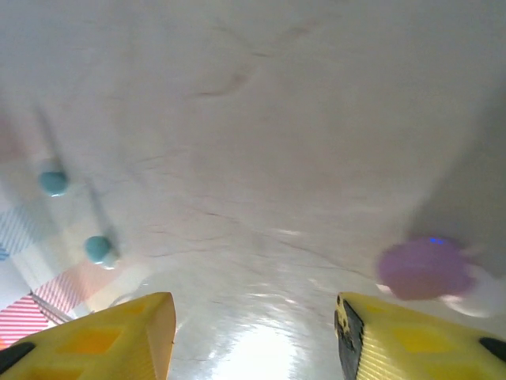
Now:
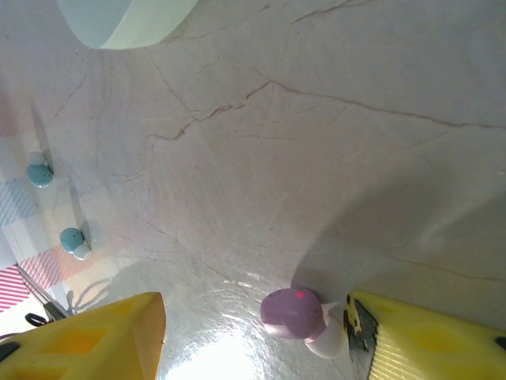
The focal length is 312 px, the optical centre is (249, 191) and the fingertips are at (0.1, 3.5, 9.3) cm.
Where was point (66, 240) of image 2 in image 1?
[92, 250]
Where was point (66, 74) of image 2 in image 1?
[76, 54]
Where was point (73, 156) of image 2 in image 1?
[92, 151]
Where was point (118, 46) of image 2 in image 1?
out of view
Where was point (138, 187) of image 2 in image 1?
[178, 166]
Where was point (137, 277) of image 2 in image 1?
[179, 276]
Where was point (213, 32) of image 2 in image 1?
out of view
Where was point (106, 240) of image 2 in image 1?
[138, 240]
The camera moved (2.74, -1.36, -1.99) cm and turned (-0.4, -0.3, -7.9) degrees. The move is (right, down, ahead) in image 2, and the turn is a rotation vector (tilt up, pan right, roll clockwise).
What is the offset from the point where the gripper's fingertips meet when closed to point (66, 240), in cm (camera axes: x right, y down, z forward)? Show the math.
In image 1: (92, 250)
Lens distortion: small
Without the rotation = (92, 250) rotated by (0.4, 0.3, 7.9) degrees = (88, 226)
Parallax in x = 88 - 66 = 22 px
Pixels from centre = 88 - 249 = -161 px
Depth = (focal length · move right - pixels from centre · move ahead) / parallax = (312 · 2.74 - (-161) · (-1.99)) / 22 = (854.88 - 320.39) / 22 = 534.49 / 22 = 24.3 cm
Right of the camera ≈ -14.4 cm
Down from the camera ≈ 3.9 cm
Offset = (right, down, depth) - fingertips = (-14.4, 3.9, 24.3) - (0.1, 3.5, 9.3) = (-14.5, 0.4, 15.0) cm
Between the fingers? no
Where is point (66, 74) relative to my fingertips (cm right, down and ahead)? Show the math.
In image 1: (76, 54)
Lens distortion: small
Without the rotation = (76, 54) rotated by (0.4, 0.3, 7.9) degrees = (98, 29)
Parallax in y = 29 - 74 = -45 px
Pixels from centre = 29 - 191 = -162 px
Depth = (focal length · move down - pixels from centre · move ahead) / parallax = (312 · (-1.36) - (-162) · (-1.99)) / (-45) = (-424.32 - 322.38) / (-45) = -746.7 / (-45) = 16.6 cm
Right of the camera = (x - centre x) · depth / focal length = (66 - 249) · 16.6 / 312 = -9.7 cm
Down from the camera = (y - centre y) · depth / focal length = (74 - 191) · 16.6 / 312 = -6.2 cm
Offset = (right, down, depth) - fingertips = (-9.7, -6.2, 16.6) - (0.1, 3.5, 9.3) = (-9.8, -9.7, 7.3) cm
Between the fingers? no
